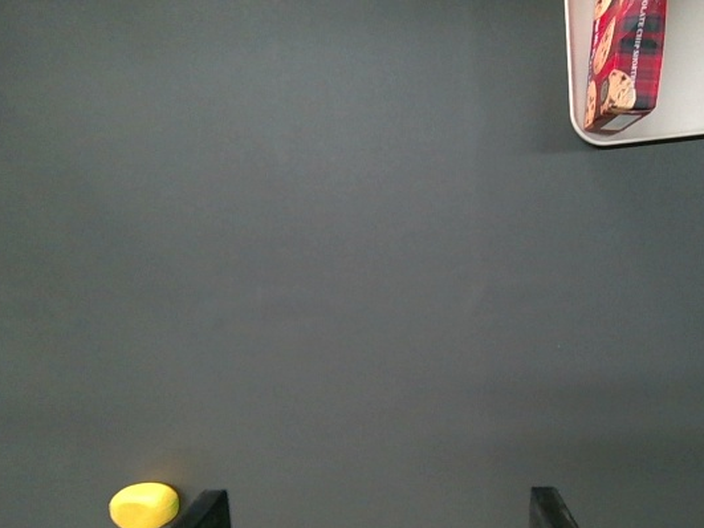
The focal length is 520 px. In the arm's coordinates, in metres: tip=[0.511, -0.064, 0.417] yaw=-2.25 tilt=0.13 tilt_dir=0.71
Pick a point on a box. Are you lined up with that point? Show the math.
Box: at (626, 59)
Where the gripper would land: (447, 319)
Error right in the picture ≈ 0.158 m
Error up in the picture ≈ 0.234 m
Picture right, in the arm's axes = (cos(yaw), sin(yaw)) = (cos(-2.25), sin(-2.25)) = (-0.628, -0.778)
Picture up, in the arm's axes = (-sin(yaw), cos(yaw)) = (0.778, -0.628)
Move = error right × picture right + error up × picture up = 0.158 × (-0.628, -0.778) + 0.234 × (0.778, -0.628) = (0.083, -0.270) m
Goal = tip + move = (0.511, -0.064) + (0.083, -0.270) = (0.594, -0.334) m
Distance to move = √(0.083² + (-0.270)²) = 0.282 m
Lined up (within 0.02 m)? 0.282 ≥ 0.02, so no
